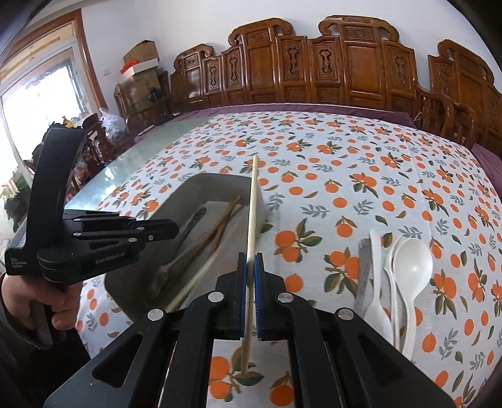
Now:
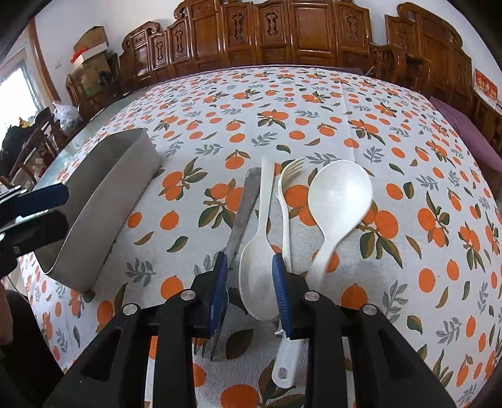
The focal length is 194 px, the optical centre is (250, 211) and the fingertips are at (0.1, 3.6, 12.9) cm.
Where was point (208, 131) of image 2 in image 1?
[308, 188]
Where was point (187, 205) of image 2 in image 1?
[308, 269]
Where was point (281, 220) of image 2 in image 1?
[388, 288]
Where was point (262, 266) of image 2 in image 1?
[385, 327]
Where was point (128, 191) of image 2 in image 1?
[244, 247]
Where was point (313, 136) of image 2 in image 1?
[400, 208]
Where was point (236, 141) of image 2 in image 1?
[339, 206]
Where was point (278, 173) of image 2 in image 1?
[383, 246]
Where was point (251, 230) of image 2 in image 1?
[368, 296]
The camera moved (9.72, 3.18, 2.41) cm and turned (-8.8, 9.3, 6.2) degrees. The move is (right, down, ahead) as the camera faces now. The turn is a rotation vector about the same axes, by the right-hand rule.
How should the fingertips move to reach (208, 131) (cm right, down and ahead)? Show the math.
Same point in image 1: (308, 188)
Lens distortion: too large to triangulate
Depth ≈ 26.4 cm
Right of the camera ≈ -6.1 cm
Down from the camera ≈ -11.9 cm
Offset = (right, down, depth) − fingertips = (-6.1, -11.9, 26.4) − (0.1, 3.6, 12.9) = (-6.2, -15.5, 13.5) cm
Is that point where the fingertips would close? no
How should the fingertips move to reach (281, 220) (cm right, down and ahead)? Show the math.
Same point in image 1: (388, 288)
Lens distortion: too large to triangulate
Depth ≈ 15.8 cm
Right of the camera = (x − centre x) × depth / focal length = (281 − 250) × 15.8 / 194 = 2.5 cm
Down from the camera = (y − centre y) × depth / focal length = (220 − 211) × 15.8 / 194 = 0.7 cm
Offset = (right, down, depth) − fingertips = (2.5, 0.7, 15.8) − (0.1, 3.6, 12.9) = (2.4, -2.9, 2.9) cm
Is that point where the fingertips would close? no
